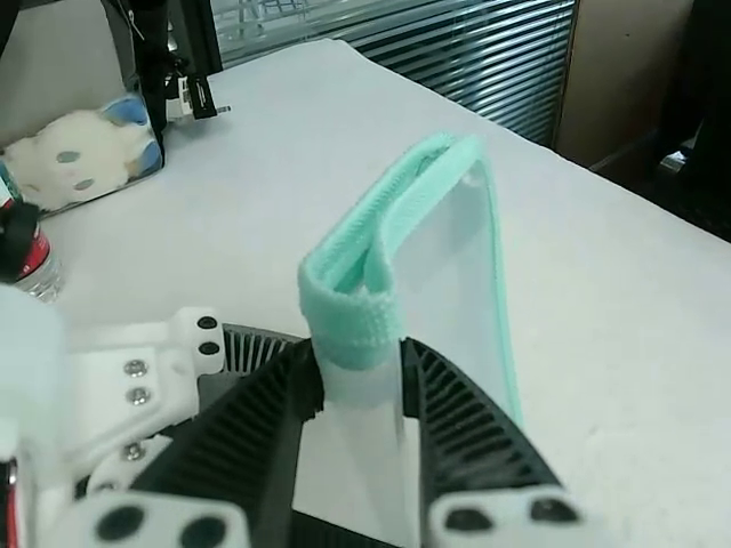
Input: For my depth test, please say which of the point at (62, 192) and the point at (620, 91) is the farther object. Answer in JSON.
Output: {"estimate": "point at (620, 91)"}
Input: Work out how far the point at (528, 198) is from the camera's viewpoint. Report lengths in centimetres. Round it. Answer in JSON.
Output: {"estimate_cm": 45}
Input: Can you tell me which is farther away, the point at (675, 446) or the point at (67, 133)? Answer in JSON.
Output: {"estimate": "point at (67, 133)"}
